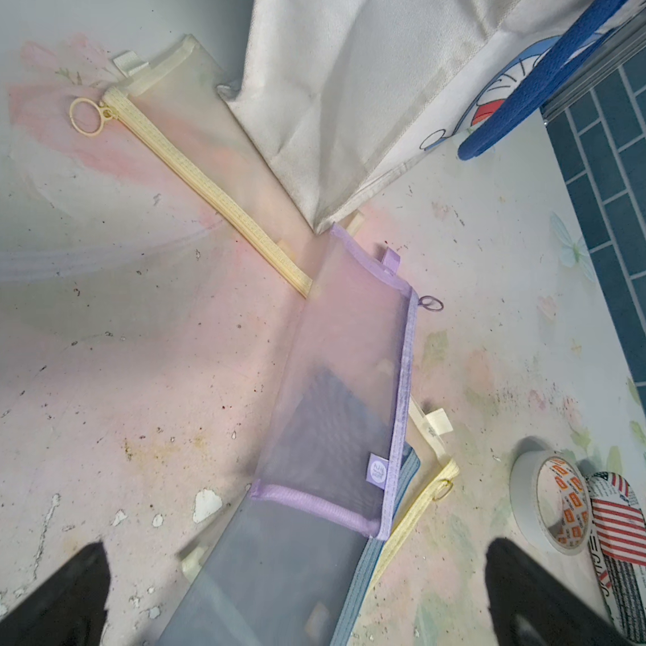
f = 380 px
To tow the lilac pouch farther from the tape roll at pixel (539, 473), which way should the robot drag it, right or left?
Answer:
left
If a text caption were centered exactly between the lilac pouch and the tape roll, on which side of the caption would the lilac pouch be: right or left?
Answer:
left
